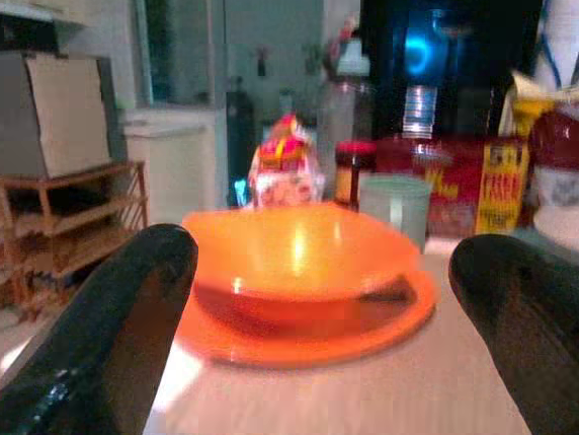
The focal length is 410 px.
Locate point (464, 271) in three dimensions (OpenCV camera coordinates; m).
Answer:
(0.040, 0.012, 0.094)

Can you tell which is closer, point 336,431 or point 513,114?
point 336,431

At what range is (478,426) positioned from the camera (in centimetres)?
21.3

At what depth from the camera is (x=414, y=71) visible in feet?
2.21

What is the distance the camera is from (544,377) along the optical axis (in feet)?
0.23

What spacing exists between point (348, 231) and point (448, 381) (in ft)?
0.56

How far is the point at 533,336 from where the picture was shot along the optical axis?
0.231 feet

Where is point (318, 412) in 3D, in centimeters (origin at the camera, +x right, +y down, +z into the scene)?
(1.6, 10.8, 22.7)

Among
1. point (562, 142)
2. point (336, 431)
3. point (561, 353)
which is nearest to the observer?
point (561, 353)

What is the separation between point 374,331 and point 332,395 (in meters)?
0.06

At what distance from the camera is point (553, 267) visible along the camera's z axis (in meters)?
0.07

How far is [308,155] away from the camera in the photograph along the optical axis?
558mm

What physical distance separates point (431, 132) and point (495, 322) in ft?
2.16

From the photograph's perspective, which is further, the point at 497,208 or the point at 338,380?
the point at 497,208

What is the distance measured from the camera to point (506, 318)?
0.258 ft

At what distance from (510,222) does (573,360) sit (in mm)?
484

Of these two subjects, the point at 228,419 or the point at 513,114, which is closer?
the point at 228,419

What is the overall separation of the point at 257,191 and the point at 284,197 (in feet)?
0.13

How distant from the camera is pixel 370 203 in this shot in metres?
0.45

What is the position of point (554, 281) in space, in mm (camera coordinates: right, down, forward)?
(46, 11, 69)

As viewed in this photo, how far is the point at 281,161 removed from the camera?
1.808 ft

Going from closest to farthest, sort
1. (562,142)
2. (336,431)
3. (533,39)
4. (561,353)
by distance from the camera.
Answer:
(561,353) < (336,431) < (562,142) < (533,39)

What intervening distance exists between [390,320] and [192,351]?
0.14m
